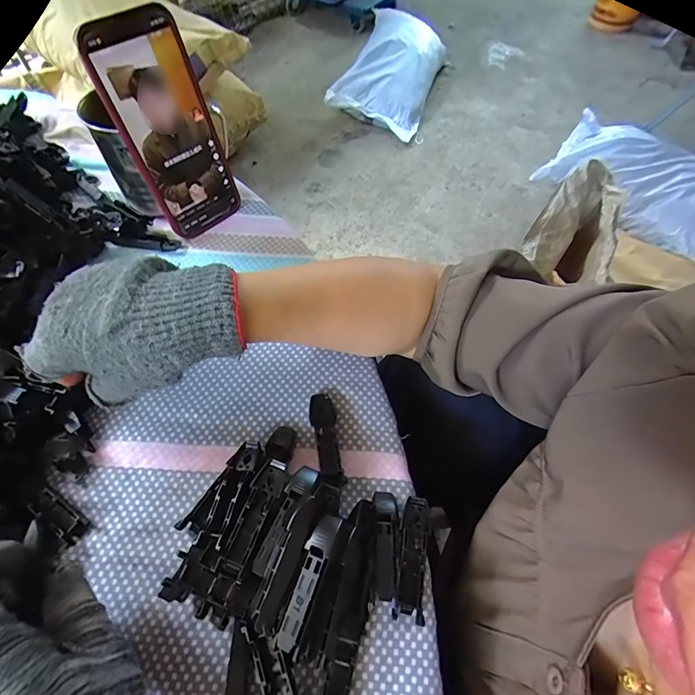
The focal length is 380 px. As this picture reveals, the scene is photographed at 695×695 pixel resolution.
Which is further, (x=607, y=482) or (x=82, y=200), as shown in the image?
(x=82, y=200)

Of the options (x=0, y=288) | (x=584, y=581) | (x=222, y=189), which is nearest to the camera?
(x=584, y=581)

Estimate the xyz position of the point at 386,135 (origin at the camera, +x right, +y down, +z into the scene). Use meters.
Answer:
(0.187, -1.047, 1.966)

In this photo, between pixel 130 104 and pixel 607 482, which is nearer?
pixel 607 482

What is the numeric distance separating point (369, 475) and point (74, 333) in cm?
20.0

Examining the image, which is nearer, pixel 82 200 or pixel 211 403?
pixel 211 403

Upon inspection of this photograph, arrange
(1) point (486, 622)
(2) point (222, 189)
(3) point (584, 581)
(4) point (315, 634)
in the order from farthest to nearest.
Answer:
(2) point (222, 189) > (1) point (486, 622) > (3) point (584, 581) > (4) point (315, 634)

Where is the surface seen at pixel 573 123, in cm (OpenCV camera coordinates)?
(117.8, -116.2, 211.1)

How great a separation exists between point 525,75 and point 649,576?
277.1 cm

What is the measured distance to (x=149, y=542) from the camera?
9.28 inches

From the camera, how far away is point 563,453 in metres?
0.217

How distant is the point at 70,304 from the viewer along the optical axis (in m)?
0.210

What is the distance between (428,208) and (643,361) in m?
1.578

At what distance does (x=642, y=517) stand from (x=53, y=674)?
0.268m

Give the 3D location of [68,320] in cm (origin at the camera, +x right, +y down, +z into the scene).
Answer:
(-15.3, -1.5, 20.6)

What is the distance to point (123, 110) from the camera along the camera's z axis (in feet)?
0.983

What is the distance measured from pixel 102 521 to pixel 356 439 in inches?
6.98

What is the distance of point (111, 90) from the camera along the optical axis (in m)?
0.290

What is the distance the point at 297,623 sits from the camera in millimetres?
184

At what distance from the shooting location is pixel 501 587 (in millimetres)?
258

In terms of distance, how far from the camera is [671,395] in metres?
0.184

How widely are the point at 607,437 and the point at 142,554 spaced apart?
27.6 cm

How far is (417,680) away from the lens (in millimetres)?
206
